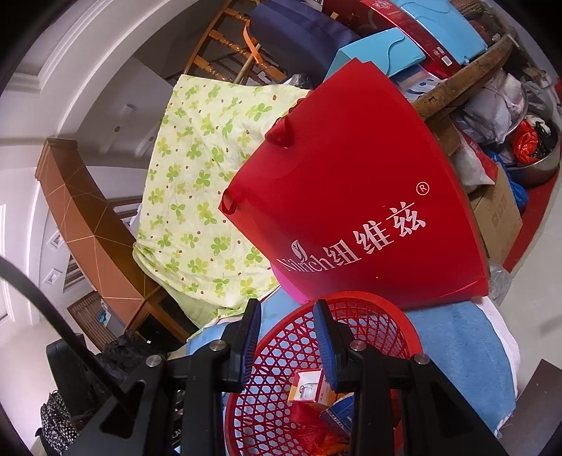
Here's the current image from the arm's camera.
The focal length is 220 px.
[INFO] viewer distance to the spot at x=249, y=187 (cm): 23.7
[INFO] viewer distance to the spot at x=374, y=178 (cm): 18.0
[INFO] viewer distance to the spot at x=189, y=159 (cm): 111.0
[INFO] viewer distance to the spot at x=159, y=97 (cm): 206.9
